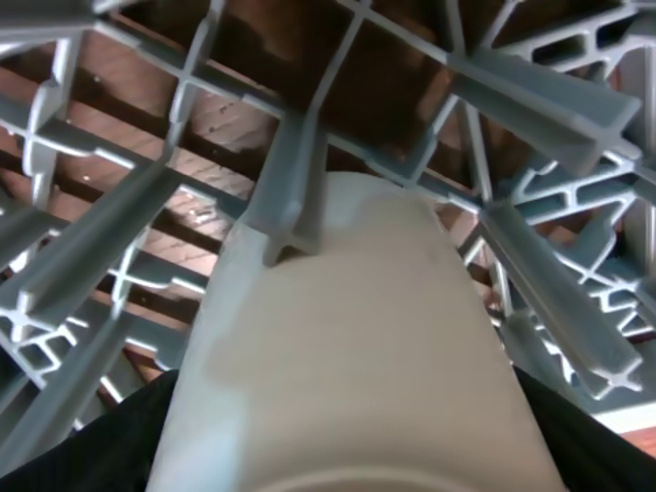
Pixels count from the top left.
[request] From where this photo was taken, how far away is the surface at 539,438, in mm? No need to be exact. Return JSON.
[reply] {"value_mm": 72}
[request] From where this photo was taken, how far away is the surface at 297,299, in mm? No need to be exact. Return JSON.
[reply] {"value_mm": 77}
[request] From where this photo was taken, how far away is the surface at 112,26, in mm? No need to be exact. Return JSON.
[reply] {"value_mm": 128}
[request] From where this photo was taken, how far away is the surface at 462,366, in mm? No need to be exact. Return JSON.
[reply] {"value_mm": 72}
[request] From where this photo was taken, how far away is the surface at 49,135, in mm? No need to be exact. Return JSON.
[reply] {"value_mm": 135}
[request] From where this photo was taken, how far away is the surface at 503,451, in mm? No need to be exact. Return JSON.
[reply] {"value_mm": 63}
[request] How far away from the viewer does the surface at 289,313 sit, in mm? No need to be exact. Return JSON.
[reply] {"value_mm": 75}
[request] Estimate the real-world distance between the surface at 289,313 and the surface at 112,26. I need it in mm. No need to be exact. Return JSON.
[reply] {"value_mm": 107}
